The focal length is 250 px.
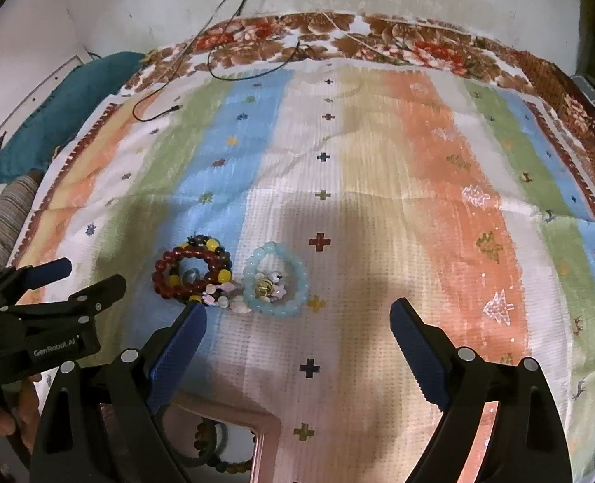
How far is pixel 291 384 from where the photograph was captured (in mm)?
177

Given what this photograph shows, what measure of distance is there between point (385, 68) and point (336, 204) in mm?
416

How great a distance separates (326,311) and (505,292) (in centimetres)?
18.6

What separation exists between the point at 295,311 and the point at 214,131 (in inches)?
12.15

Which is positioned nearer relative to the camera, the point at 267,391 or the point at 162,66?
the point at 267,391

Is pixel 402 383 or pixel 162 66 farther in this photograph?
pixel 162 66

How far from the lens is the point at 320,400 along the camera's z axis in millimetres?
168

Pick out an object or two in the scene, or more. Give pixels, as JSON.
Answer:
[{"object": "pink jewelry box", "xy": [262, 430]}, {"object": "beaded bracelet", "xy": [204, 438]}]

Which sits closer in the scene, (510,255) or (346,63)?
(510,255)

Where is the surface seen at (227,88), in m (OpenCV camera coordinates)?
(-0.146, -0.312, 0.438)

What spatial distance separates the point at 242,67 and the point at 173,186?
0.40 metres

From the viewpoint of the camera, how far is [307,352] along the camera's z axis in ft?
0.62

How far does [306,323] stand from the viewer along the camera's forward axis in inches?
7.94

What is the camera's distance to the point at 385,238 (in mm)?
231

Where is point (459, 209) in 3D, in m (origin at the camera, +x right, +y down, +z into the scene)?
(0.179, -0.034, 0.237)

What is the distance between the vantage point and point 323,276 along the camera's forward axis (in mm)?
221

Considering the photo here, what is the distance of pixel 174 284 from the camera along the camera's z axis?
23.5 cm

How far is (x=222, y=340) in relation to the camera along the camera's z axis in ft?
0.66
